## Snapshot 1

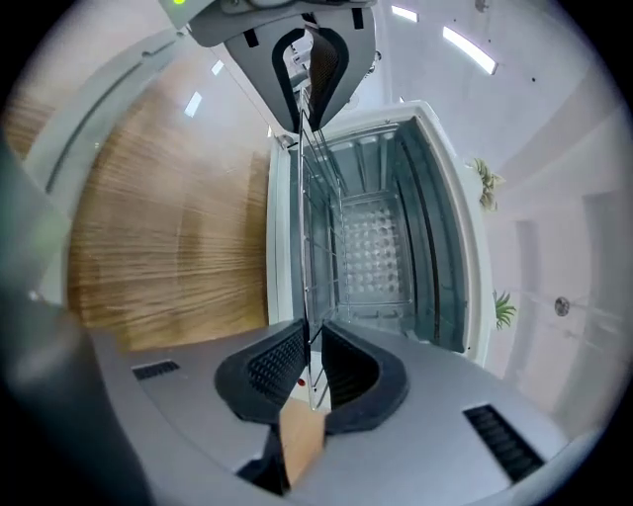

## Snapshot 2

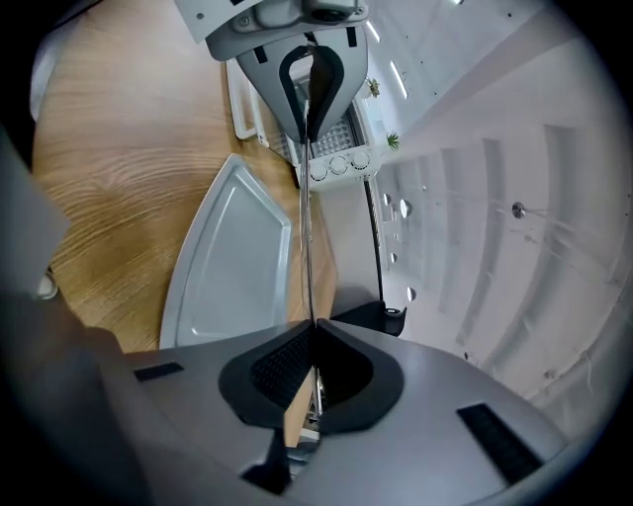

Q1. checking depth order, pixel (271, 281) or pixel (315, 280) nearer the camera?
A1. pixel (271, 281)

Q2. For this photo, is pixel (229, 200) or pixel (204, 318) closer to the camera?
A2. pixel (204, 318)

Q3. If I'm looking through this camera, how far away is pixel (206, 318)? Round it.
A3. about 14 centimetres

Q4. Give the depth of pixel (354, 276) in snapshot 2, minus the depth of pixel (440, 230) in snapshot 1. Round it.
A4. 72 centimetres

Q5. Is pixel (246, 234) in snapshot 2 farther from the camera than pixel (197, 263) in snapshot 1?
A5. yep

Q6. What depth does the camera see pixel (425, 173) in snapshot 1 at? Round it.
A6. about 17 centimetres

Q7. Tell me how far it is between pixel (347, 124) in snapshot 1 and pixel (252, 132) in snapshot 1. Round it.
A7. about 15 centimetres

